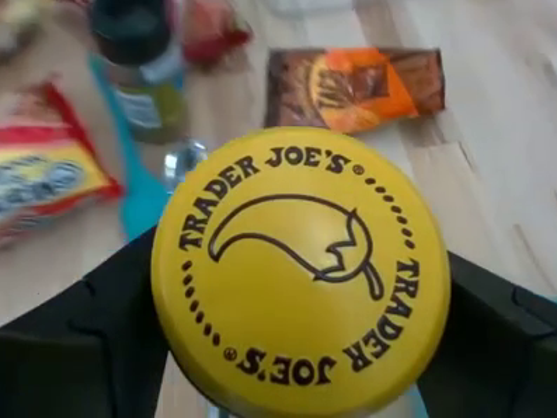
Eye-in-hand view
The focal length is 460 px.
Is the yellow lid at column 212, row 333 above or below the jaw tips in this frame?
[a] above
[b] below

b

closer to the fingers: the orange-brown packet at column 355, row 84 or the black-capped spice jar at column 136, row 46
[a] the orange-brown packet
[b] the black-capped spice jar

b

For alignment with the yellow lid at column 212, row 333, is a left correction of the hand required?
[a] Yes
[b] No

a

